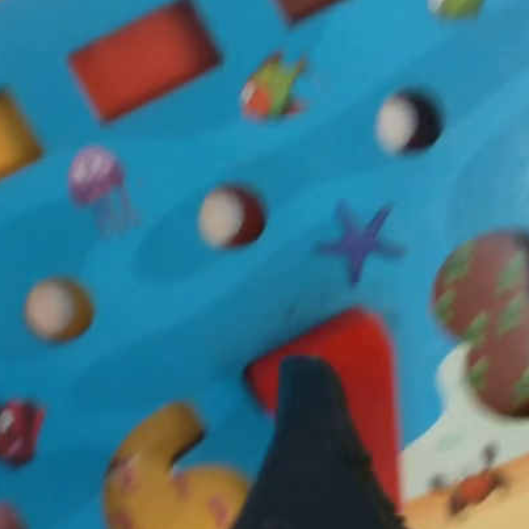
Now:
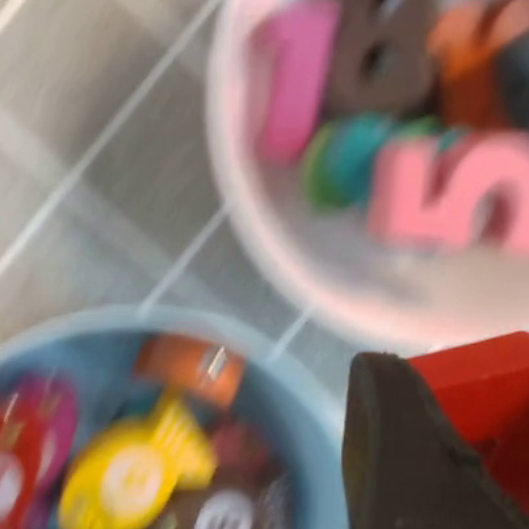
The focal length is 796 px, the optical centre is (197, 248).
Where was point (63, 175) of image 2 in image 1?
out of view
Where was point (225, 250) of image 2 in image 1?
out of view
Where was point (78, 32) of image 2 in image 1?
out of view
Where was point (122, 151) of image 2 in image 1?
out of view
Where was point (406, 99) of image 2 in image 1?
out of view
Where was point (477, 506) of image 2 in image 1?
on the gripper
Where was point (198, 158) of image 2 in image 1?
out of view
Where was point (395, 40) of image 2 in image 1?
out of view
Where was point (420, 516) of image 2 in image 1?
on the gripper
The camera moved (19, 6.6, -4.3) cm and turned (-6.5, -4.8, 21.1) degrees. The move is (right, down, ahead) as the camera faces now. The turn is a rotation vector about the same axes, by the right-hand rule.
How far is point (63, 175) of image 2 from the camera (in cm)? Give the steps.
Same point in image 1: out of view, so can't triangulate
Estimated depth: about 22.3 cm
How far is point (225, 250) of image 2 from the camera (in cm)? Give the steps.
Same point in image 1: out of view, so can't triangulate
Estimated depth: about 23.3 cm
